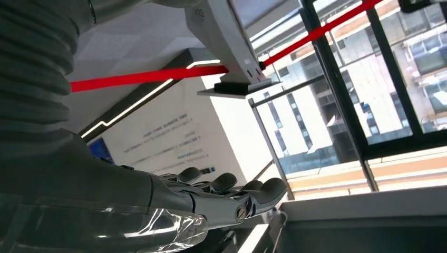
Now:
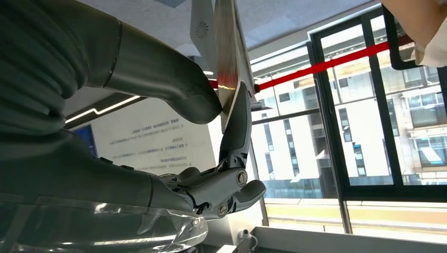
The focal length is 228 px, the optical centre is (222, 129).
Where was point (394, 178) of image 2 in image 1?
[413, 129]
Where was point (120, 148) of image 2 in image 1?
[135, 154]
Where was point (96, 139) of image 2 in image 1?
[111, 150]
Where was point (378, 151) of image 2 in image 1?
[388, 106]
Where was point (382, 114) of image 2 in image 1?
[389, 66]
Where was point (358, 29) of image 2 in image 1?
out of view
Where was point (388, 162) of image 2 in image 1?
[402, 115]
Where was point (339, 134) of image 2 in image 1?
[348, 96]
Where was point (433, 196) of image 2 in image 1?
out of view
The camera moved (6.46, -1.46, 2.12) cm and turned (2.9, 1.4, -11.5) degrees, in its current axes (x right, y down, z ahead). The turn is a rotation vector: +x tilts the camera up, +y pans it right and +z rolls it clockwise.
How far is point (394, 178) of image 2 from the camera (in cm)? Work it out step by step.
Same point in image 1: (413, 129)
Lens distortion: small
Corrected for the turn = (413, 129) rotated by (-2.9, -1.4, 11.5) degrees = (400, 177)
Disparity in x = 400 - 394 = 6 px, too small to triangulate
Depth ≈ 272.1 cm
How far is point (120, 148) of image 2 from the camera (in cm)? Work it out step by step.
Same point in image 1: (135, 154)
Lens distortion: small
Corrected for the turn = (135, 154) rotated by (-2.9, -1.4, 11.5) degrees = (124, 147)
Disparity in x = 124 - 120 = 4 px, too small to triangulate
Depth ≈ 430.0 cm
